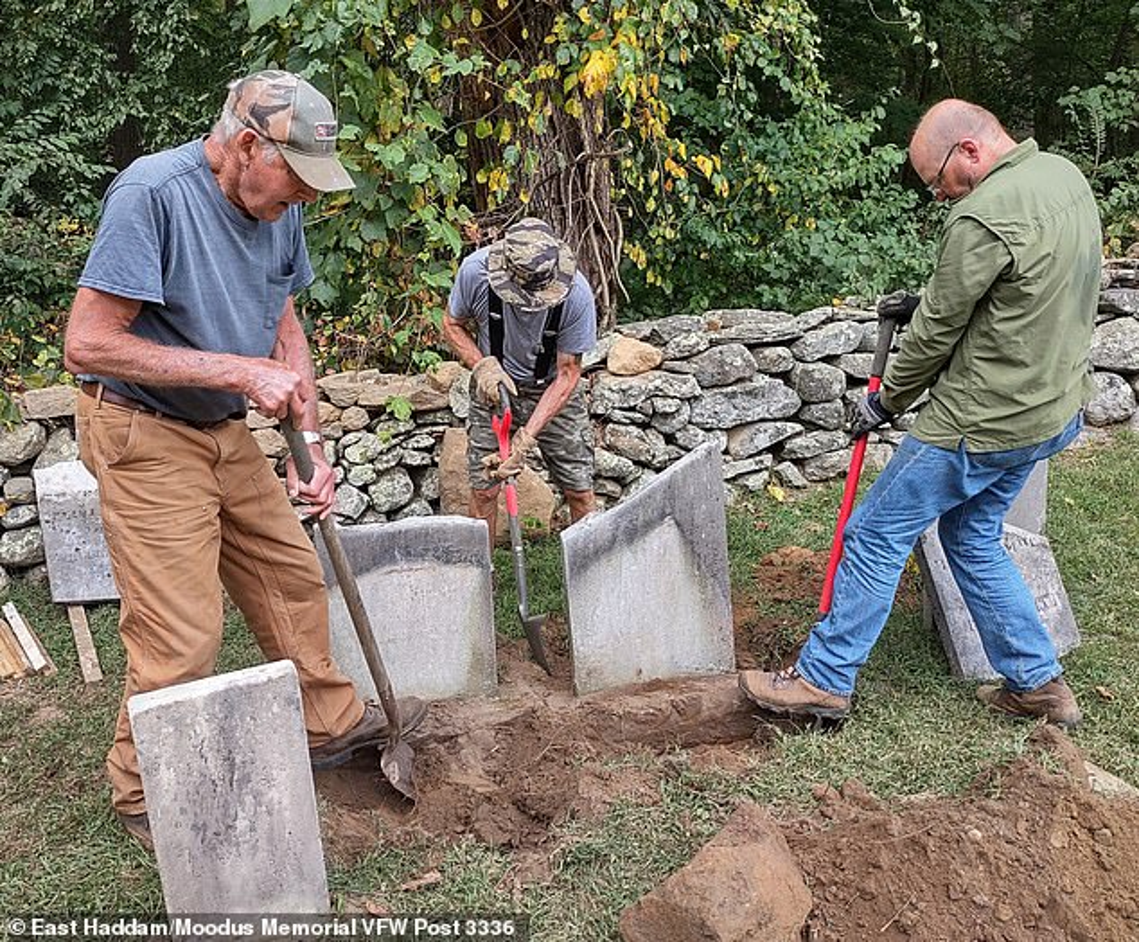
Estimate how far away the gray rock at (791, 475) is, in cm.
565.6
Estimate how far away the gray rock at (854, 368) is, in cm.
567.6
